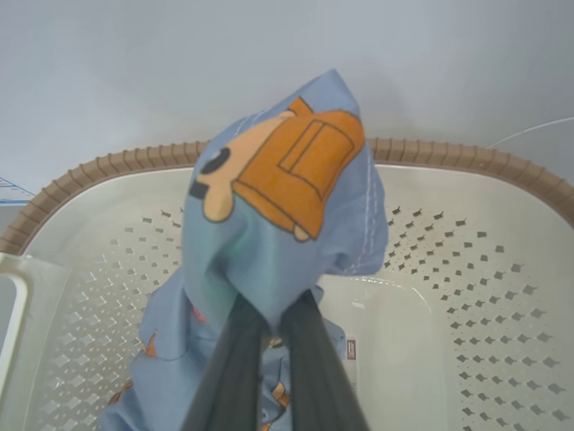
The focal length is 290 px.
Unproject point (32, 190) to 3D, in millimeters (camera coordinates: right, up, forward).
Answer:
(-192, 19, 210)

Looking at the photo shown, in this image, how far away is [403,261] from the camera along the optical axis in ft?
0.659

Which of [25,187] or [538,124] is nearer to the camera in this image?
[538,124]

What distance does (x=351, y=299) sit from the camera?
229mm

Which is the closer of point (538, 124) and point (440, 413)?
point (538, 124)

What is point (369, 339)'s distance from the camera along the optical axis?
0.217 metres

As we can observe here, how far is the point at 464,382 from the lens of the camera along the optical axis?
0.189 meters

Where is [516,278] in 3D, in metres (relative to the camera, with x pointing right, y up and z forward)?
(0.115, -0.032, 0.144)

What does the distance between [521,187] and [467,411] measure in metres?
0.150

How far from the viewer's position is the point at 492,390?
0.169 metres

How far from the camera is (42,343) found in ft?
0.471

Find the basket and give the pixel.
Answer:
[500, 159]

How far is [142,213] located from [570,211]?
19.8 cm

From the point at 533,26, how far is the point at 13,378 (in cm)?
25.5

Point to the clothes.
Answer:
(278, 239)

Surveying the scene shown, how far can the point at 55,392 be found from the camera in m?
0.148

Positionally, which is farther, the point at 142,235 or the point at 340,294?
the point at 340,294

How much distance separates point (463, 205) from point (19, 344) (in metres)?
0.222

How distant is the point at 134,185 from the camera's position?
0.140 metres
